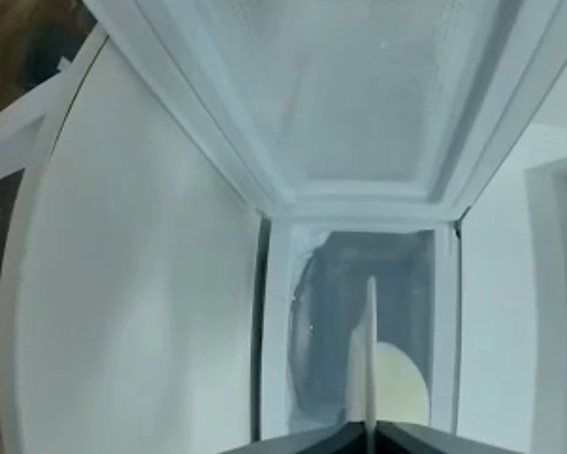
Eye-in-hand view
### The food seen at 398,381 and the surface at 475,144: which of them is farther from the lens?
the surface at 475,144

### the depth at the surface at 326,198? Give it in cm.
31.2 cm

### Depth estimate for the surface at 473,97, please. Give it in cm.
14.9 cm

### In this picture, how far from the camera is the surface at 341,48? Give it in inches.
6.0 in

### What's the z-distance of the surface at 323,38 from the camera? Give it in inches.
6.0 in

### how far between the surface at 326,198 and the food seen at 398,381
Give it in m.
0.220 m

